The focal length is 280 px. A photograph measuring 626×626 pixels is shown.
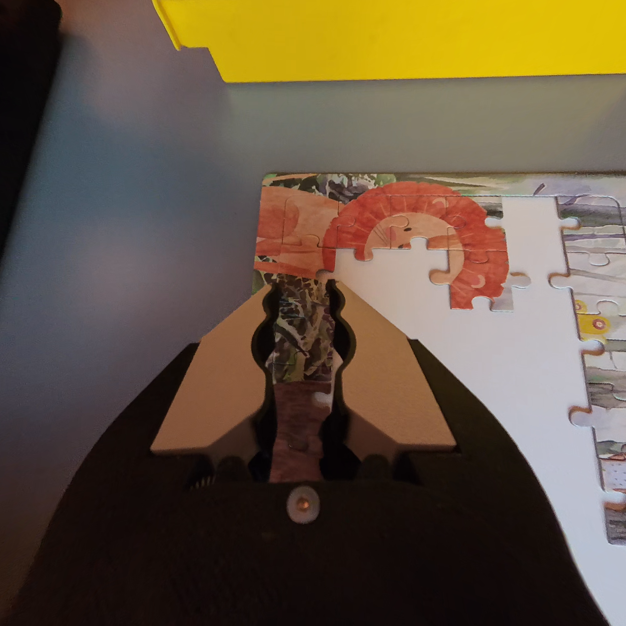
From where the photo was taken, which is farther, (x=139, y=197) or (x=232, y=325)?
(x=139, y=197)

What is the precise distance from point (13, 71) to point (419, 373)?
0.999 feet

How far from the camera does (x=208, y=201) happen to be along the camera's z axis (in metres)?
0.17

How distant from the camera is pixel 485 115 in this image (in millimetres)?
175

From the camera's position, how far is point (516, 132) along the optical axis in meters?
0.17

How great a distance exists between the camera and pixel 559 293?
0.15 meters

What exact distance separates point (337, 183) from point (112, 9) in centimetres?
23.6

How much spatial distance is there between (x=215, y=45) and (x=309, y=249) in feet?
0.44

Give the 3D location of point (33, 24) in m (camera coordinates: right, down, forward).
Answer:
(-0.193, -0.199, 0.188)

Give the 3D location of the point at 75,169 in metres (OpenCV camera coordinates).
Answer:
(-0.160, -0.097, 0.184)

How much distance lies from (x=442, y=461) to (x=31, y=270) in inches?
9.34

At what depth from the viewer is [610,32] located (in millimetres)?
153

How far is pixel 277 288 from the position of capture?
129 mm

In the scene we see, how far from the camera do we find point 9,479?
146 millimetres

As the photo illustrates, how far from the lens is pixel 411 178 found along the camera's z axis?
0.17 m

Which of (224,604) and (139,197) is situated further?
(139,197)

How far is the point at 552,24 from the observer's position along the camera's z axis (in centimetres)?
14.8

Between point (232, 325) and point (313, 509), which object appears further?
point (232, 325)

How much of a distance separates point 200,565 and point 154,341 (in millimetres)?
137

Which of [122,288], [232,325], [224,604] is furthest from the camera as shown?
[122,288]

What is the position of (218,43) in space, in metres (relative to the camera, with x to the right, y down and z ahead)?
(-0.056, -0.159, 0.163)

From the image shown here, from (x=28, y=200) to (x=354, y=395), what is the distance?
0.805 feet

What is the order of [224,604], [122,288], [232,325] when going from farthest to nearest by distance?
1. [122,288]
2. [232,325]
3. [224,604]
